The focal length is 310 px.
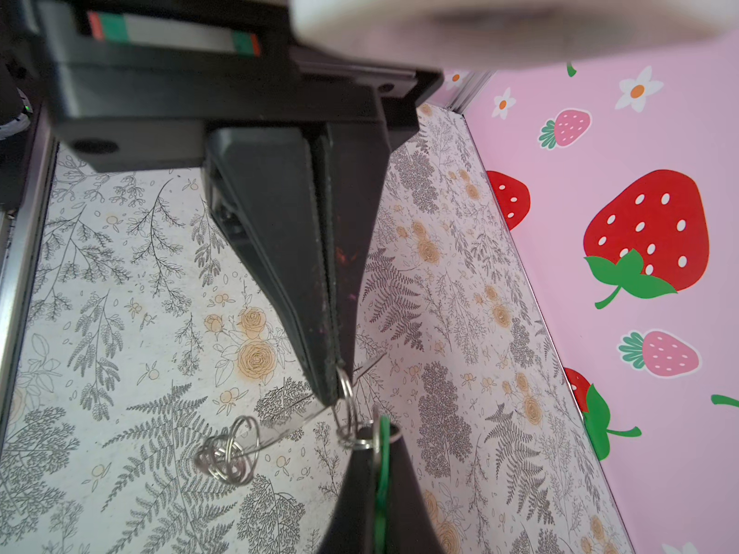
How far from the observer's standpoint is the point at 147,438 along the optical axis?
281 mm

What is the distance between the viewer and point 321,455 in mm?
336

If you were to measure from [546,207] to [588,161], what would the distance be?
0.339ft

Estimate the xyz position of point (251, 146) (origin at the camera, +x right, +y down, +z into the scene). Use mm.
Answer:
(-26, -27, 70)

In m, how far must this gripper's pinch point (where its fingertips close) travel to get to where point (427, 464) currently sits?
0.34

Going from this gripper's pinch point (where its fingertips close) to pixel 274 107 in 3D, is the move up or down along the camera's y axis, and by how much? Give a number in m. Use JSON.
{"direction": "up", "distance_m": 0.085}

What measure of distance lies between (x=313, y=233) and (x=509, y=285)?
587 millimetres

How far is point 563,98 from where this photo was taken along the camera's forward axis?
592 mm

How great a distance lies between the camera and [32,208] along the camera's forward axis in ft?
1.01

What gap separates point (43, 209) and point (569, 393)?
77.8cm

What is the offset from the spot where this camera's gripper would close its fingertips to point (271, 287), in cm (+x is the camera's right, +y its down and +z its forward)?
(-3.8, -4.5, 2.0)

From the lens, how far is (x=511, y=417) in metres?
0.47

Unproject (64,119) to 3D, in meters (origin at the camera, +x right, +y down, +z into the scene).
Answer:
(-0.053, -0.026, 0.056)

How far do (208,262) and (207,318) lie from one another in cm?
6.2

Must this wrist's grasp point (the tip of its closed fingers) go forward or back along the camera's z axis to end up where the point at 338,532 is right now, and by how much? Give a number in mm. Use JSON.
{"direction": "back", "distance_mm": 35}

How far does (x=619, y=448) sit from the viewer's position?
520 millimetres

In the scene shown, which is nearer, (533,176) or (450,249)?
(450,249)

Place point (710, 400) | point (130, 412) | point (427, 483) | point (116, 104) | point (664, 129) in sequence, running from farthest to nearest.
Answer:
1. point (664, 129)
2. point (710, 400)
3. point (427, 483)
4. point (130, 412)
5. point (116, 104)

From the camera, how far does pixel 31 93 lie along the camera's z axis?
1.116 feet

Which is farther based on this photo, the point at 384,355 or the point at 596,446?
the point at 596,446

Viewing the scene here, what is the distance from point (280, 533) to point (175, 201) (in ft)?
1.14

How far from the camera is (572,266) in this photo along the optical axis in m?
0.58

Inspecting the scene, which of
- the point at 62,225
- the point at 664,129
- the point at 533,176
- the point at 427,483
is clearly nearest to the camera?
the point at 62,225

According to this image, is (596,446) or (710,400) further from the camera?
(596,446)

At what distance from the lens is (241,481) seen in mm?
289

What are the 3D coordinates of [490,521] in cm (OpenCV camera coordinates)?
(15.3, 28.7, 39.1)

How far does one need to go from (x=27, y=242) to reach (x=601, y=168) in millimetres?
785
